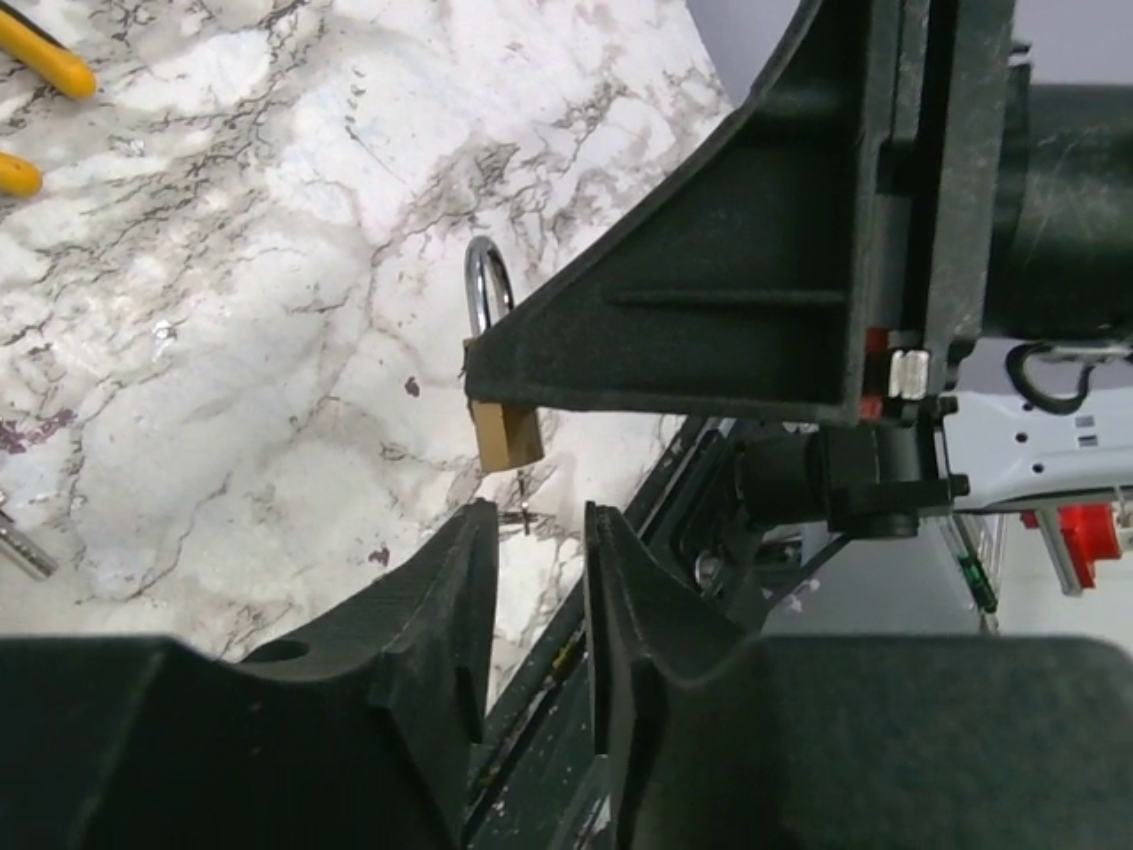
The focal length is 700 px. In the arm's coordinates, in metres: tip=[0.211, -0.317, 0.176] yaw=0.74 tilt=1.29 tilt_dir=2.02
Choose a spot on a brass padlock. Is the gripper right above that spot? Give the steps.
Brass padlock: at (508, 441)
Where the gripper would land: (250, 573)
Error right in the picture ≈ -0.003 m
Error up in the picture ≈ 0.019 m
Picture right, in the arm's axes = (cos(yaw), sin(yaw)) = (cos(0.74), sin(0.74)) = (0.738, 0.674)
Picture up, in the arm's axes = (-sin(yaw), cos(yaw)) = (-0.674, 0.738)
Move = error right × picture right + error up × picture up = -0.003 × (0.738, 0.674) + 0.019 × (-0.674, 0.738) = (-0.015, 0.012) m
New position = tip + move = (0.211, -0.317) + (-0.015, 0.012) = (0.196, -0.305) m
Distance to move = √((-0.015)² + 0.012²) = 0.019 m
Lined up (within 0.02 m)? 0.019 < 0.02, so yes
